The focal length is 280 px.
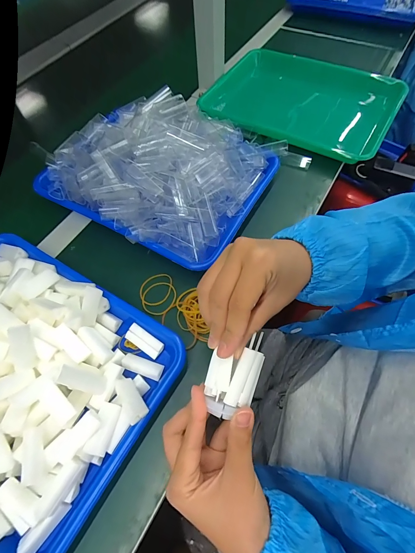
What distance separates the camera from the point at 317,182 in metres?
0.46

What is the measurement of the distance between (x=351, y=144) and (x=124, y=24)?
793 mm

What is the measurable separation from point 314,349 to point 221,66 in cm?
57.1

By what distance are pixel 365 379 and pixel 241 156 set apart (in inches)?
13.65

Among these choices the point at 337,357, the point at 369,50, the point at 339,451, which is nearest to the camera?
the point at 339,451

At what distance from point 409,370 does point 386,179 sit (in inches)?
31.77

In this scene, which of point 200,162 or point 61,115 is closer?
point 200,162

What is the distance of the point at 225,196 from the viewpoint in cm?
40.6

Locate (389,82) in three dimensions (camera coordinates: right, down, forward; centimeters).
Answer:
(34.4, -36.7, 53.7)

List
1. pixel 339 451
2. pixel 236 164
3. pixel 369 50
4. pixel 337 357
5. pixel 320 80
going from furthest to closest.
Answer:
1. pixel 369 50
2. pixel 320 80
3. pixel 236 164
4. pixel 337 357
5. pixel 339 451

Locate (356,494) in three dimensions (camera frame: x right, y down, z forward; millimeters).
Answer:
(110, 161, 209)

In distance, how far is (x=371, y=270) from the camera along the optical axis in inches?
11.91

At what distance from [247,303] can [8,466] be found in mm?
266

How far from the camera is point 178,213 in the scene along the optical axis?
0.39 metres

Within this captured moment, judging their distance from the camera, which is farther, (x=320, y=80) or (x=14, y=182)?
(x=14, y=182)

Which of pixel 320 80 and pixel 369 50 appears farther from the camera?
pixel 369 50

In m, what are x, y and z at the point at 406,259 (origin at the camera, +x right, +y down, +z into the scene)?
(0.217, -0.019, 0.310)

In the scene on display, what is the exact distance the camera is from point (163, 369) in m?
0.33

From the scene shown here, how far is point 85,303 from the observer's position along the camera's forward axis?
1.071 feet

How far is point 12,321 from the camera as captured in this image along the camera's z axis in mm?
305

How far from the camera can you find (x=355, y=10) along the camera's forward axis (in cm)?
68.0

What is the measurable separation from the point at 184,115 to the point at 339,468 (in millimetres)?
474

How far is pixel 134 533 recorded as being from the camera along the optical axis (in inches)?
10.37
